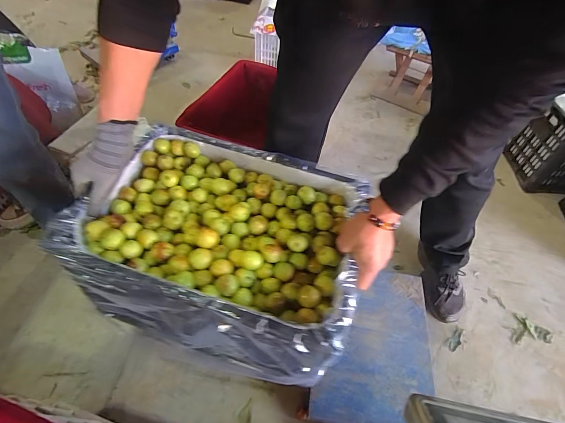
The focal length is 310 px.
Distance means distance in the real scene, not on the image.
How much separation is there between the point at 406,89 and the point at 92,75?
157.2 cm

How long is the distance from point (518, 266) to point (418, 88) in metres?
0.939

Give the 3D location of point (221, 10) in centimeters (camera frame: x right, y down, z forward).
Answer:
(-40.3, -131.9, 204.7)

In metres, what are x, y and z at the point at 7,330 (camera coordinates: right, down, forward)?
(-0.749, 0.324, 0.851)

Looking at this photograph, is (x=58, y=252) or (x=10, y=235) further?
(x=10, y=235)

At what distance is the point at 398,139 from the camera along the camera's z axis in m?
1.385

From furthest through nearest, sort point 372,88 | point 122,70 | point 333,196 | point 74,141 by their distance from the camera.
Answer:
point 372,88, point 74,141, point 333,196, point 122,70

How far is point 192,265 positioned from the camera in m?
0.525

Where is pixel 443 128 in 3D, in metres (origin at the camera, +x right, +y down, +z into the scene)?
(0.216, -0.111, 0.420)

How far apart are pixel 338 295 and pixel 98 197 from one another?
17.23 inches

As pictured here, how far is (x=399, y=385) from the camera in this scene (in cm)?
73.4

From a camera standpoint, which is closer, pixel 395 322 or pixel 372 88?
pixel 395 322

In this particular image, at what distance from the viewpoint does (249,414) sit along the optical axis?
758 mm

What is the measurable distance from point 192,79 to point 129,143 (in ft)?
4.192

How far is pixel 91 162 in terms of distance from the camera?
52.2cm

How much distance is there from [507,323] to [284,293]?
2.678 feet

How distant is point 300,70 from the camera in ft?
1.891

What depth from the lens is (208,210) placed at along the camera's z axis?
23.39 inches

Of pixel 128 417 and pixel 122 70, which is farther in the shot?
pixel 128 417

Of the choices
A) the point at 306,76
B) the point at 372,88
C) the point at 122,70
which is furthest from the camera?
the point at 372,88

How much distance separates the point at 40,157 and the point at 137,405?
2.084 feet

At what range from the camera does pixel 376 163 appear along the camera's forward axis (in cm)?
129.5

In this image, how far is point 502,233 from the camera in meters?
1.130
